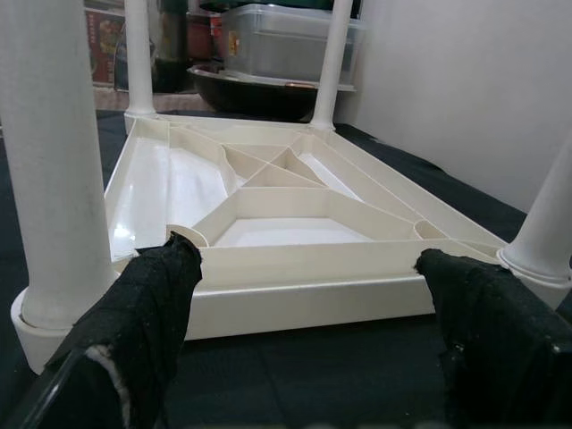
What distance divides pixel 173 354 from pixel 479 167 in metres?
0.624

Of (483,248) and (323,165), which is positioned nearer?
(483,248)

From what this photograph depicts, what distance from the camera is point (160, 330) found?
0.074 metres

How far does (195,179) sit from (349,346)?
0.861 feet

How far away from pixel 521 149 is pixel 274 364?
0.512 m

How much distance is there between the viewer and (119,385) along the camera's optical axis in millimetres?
61

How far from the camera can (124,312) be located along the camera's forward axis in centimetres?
6.4

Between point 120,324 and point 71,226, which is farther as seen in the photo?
point 71,226

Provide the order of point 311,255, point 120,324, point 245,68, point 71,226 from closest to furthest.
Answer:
1. point 120,324
2. point 71,226
3. point 311,255
4. point 245,68

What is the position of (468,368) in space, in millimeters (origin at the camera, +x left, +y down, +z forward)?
(-39, 33, 78)

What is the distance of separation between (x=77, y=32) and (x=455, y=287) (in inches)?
5.96

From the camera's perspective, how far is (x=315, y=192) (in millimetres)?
356

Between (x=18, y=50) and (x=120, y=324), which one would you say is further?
(x=18, y=50)

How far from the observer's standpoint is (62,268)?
15.8cm

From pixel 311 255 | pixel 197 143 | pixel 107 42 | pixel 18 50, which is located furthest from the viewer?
pixel 107 42

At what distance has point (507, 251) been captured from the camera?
0.887 ft

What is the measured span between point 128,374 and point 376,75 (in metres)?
0.857

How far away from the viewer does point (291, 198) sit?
0.349 metres

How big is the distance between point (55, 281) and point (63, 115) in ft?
0.237

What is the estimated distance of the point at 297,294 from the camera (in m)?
0.197

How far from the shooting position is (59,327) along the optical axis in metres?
0.163

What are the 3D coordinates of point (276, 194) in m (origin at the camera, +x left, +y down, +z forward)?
(0.011, -0.019, 0.343)

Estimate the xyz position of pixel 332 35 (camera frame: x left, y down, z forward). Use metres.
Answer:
(-0.079, -0.326, 0.659)
